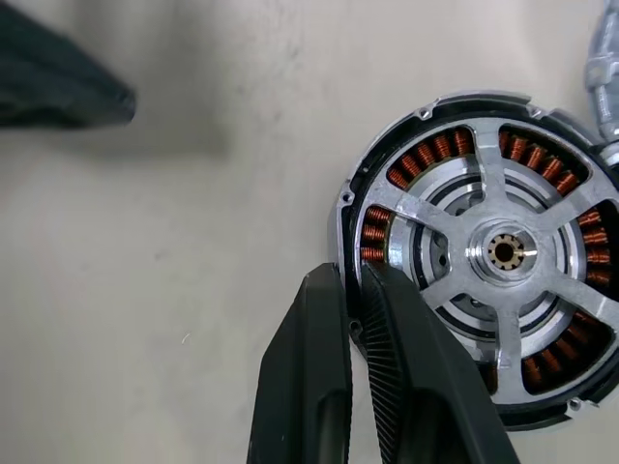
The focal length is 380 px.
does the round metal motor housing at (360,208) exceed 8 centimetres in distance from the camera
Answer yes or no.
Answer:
Yes
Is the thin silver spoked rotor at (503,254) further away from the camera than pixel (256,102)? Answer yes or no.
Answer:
No
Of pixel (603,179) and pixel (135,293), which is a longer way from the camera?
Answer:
Pixel (135,293)
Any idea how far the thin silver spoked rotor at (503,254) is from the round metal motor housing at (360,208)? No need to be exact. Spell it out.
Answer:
Four centimetres
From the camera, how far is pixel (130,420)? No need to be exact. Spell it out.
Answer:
Twelve centimetres
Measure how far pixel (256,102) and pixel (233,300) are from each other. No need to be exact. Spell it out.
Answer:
Seven centimetres
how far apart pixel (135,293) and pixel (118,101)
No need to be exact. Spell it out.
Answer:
Six centimetres
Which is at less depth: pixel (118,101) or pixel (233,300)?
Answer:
Pixel (118,101)
